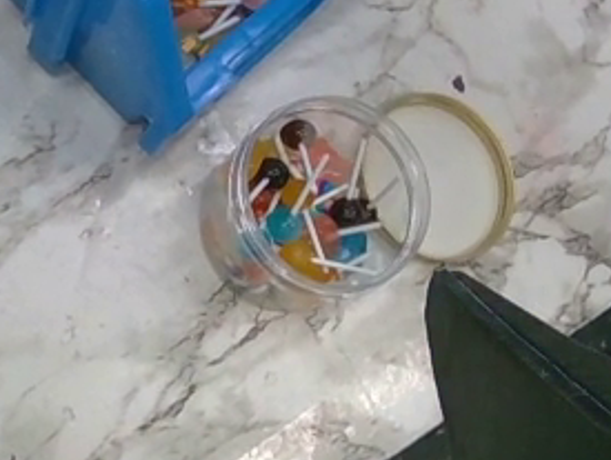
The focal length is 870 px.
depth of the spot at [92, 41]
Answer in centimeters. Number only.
33.4
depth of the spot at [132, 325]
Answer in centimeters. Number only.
36.7
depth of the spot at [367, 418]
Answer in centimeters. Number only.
40.1
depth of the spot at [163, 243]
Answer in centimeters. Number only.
38.0
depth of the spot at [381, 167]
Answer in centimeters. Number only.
42.9
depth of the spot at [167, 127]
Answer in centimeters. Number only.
33.7
